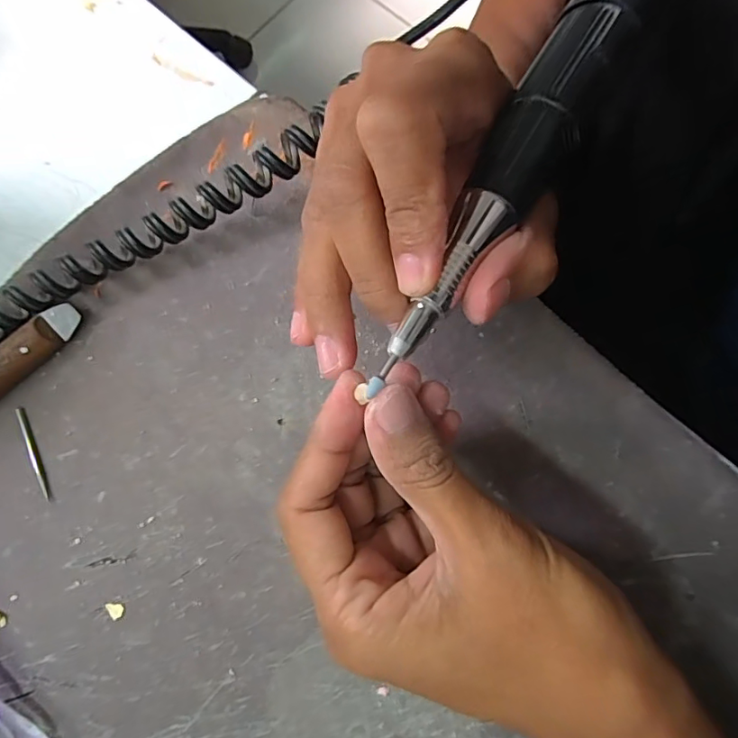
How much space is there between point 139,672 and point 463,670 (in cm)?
13.0

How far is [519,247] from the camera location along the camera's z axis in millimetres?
153

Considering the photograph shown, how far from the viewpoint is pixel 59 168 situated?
9.94 inches

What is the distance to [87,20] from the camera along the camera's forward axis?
27.4 cm

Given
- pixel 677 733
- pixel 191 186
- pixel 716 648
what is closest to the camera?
pixel 677 733

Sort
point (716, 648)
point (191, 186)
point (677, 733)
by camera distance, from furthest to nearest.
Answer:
point (191, 186) > point (716, 648) > point (677, 733)

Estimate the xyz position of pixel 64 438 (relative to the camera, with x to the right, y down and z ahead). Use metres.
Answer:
(-0.129, 0.030, 0.213)

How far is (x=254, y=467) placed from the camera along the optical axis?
0.683 feet

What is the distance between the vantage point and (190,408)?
0.216 meters

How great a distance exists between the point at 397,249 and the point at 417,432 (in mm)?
51

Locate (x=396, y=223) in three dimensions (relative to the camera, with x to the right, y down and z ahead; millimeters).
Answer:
(7, -38, 141)

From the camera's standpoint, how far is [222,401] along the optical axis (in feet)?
0.710

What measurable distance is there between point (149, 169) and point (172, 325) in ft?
0.244

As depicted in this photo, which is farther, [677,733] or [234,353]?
[234,353]

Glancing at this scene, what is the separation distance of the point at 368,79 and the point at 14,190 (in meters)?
0.189

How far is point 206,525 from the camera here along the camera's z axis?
0.664 ft

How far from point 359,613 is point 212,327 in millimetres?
137

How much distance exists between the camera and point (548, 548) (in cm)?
14.0

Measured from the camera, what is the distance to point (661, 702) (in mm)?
129

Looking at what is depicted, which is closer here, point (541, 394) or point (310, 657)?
point (310, 657)

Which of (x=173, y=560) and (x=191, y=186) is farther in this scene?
(x=191, y=186)

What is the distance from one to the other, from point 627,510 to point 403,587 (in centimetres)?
10.7

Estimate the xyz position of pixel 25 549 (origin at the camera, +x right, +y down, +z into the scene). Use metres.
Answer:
(-0.139, 0.074, 0.201)
